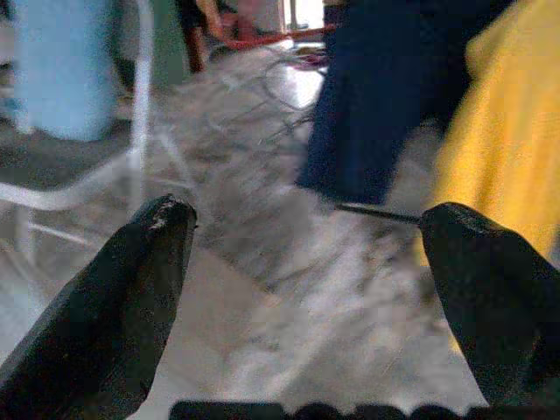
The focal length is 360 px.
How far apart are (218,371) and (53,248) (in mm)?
651

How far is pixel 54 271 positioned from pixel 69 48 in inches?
23.12

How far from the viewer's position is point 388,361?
28.06 inches

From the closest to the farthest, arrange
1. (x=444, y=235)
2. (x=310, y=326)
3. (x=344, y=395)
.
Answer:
(x=444, y=235) < (x=344, y=395) < (x=310, y=326)

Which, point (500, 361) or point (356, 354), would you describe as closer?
point (500, 361)

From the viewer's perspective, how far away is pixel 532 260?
0.226 ft

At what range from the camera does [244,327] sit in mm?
800

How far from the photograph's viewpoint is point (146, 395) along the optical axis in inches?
3.07

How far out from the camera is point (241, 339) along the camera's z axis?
779 mm

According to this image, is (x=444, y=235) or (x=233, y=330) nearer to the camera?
(x=444, y=235)

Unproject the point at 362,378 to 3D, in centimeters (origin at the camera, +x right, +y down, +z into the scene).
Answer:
(15.8, 33.1, 69.2)

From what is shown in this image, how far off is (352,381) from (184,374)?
34.0 cm

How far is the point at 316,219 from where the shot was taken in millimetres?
1038

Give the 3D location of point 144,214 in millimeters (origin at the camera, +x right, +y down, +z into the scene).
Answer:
(-33, 2, 85)

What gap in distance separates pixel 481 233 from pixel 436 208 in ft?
0.076

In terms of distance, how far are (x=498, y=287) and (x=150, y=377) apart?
74 mm

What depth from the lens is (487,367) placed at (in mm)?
74

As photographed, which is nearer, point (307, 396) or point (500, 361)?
point (500, 361)

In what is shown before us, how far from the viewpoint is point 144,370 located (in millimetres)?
72

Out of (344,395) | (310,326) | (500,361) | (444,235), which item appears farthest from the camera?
(310,326)

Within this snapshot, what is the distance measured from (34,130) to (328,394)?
0.890 meters

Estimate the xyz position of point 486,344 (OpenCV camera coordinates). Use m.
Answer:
(0.043, 0.028, 0.074)

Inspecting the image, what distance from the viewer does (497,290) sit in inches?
2.73
